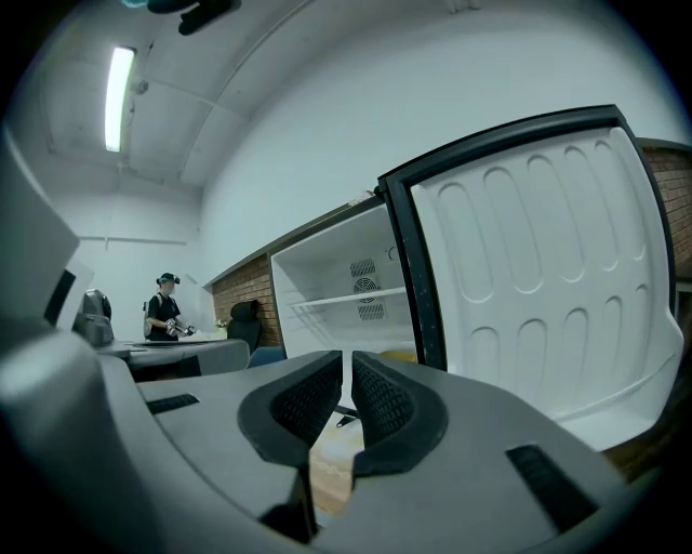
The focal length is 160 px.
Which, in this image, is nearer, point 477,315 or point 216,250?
point 477,315

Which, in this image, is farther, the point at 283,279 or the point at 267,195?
the point at 267,195

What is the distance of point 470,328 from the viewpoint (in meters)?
0.17

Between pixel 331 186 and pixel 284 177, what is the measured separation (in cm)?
42.1

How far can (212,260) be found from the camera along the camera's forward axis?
172.7 centimetres

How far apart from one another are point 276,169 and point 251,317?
115.1cm

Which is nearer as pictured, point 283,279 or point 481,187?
point 481,187

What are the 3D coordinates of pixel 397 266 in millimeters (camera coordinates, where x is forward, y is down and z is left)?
(488, -18, -154)

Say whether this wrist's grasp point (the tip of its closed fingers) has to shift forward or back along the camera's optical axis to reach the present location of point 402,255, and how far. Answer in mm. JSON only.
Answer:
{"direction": "forward", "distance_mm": 116}

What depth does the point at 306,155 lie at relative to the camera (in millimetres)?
834

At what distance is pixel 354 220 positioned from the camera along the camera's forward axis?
328mm

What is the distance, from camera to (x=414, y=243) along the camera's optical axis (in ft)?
0.67

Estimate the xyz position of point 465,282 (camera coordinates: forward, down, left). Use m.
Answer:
(0.176, 0.013, -0.147)

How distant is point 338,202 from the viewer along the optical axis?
72.7cm

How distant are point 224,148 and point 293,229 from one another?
7.439 ft

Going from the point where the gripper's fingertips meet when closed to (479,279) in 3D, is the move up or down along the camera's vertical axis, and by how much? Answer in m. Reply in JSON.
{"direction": "up", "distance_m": 0.044}

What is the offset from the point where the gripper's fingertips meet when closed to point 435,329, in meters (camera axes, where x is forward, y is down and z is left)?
(0.083, 0.021, -0.121)

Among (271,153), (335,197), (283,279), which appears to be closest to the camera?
(283,279)

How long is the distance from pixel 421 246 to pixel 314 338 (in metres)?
0.49

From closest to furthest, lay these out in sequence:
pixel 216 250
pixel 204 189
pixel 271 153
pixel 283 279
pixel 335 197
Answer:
pixel 283 279 < pixel 335 197 < pixel 271 153 < pixel 216 250 < pixel 204 189

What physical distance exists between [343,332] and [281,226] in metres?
0.73

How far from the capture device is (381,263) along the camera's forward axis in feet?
1.70

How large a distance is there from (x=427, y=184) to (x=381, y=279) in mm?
356

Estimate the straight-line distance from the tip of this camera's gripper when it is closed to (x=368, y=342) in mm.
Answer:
492

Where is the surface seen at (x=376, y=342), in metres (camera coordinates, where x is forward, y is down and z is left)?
(0.534, 0.242, -0.103)

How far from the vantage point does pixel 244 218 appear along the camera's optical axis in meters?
1.22

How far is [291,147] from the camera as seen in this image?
2.983 ft
